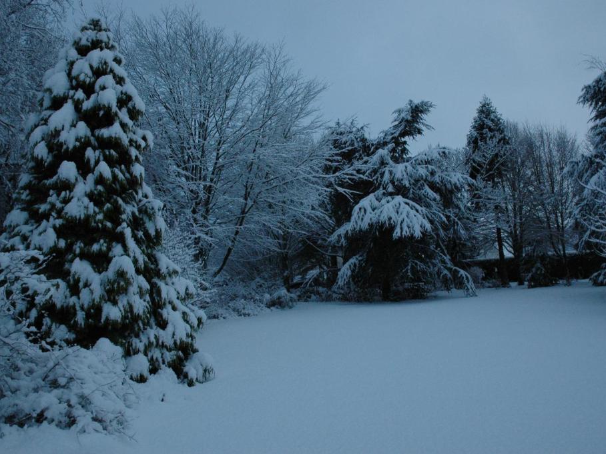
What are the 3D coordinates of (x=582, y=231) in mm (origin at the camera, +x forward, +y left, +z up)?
(14941, -10288, -172)

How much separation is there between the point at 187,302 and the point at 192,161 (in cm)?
519

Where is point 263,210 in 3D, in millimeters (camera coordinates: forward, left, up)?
(12596, 1242, 522)

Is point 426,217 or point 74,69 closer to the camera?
point 74,69

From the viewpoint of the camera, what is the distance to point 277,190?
40.0 ft

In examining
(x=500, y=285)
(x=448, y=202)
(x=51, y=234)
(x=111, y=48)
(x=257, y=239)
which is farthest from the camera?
(x=500, y=285)

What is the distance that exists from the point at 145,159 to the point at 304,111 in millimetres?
5104

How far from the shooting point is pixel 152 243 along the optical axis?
5.45m

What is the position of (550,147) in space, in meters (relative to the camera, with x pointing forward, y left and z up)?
(22.33, -13.63, 4.40)

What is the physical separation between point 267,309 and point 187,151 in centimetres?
589

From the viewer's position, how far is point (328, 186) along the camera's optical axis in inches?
630

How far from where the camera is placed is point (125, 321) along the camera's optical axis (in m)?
4.63

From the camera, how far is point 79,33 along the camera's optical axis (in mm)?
5453

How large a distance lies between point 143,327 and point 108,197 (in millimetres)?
1665

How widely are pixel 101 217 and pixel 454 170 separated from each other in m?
15.1

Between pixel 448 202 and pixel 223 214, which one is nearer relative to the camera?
pixel 223 214

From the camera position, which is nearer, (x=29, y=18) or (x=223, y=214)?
(x=29, y=18)

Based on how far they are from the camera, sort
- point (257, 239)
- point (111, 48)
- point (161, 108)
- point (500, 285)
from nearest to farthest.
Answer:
point (111, 48)
point (161, 108)
point (257, 239)
point (500, 285)

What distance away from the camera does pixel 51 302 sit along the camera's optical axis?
14.5 ft

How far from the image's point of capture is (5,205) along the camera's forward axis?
796 centimetres

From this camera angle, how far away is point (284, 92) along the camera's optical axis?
12182 mm

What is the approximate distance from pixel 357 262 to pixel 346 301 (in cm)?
209

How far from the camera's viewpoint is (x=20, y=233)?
477cm
